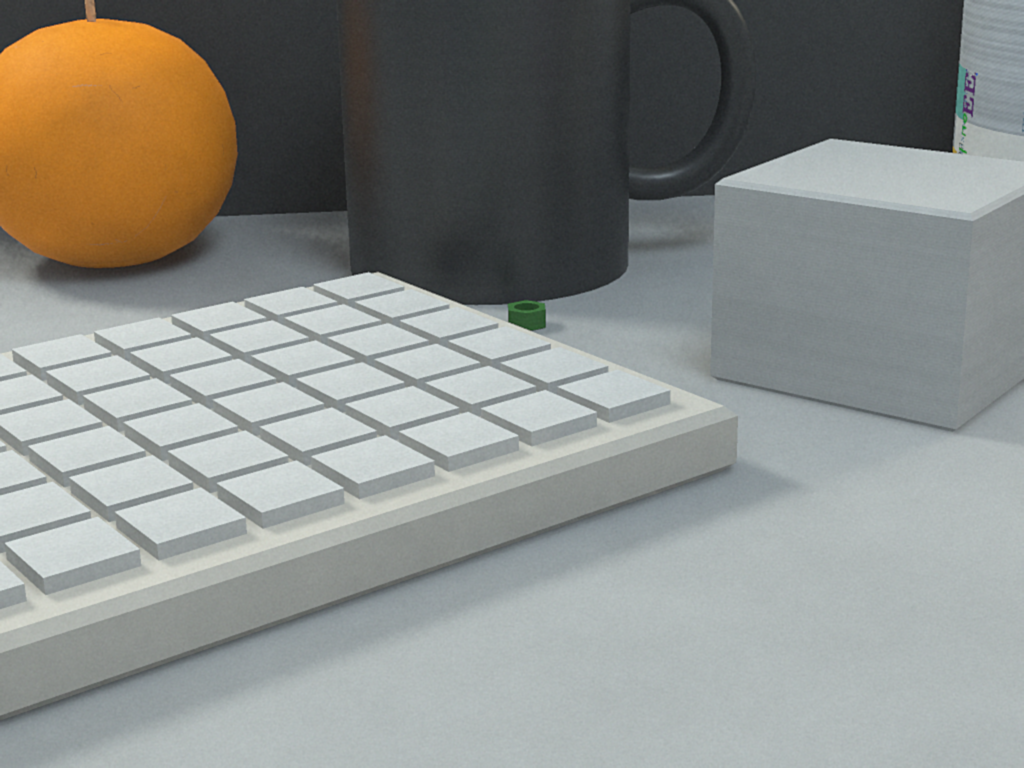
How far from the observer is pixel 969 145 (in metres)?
0.484

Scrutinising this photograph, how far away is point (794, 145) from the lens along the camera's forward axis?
1.797ft

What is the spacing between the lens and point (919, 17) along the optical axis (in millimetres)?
538

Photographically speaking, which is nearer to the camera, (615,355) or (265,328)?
(265,328)

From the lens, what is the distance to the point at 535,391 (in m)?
0.328

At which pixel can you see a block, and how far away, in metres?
(872, 280), 0.346 metres

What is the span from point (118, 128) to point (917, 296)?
0.220 meters

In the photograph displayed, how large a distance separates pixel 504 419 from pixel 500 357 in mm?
37

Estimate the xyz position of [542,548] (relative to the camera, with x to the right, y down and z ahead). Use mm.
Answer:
(6, 30, 296)

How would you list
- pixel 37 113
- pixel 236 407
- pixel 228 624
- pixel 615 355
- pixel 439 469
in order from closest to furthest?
pixel 228 624 < pixel 439 469 < pixel 236 407 < pixel 615 355 < pixel 37 113

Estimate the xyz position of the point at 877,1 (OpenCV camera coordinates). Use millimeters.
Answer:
(120, -125, 534)

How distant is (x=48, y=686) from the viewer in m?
0.245

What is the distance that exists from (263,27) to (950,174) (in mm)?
243

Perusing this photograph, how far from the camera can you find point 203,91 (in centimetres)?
45.8

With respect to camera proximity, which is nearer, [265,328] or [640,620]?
[640,620]

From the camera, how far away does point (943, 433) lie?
34.5 cm

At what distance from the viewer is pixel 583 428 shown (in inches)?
12.29

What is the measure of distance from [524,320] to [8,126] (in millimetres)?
152
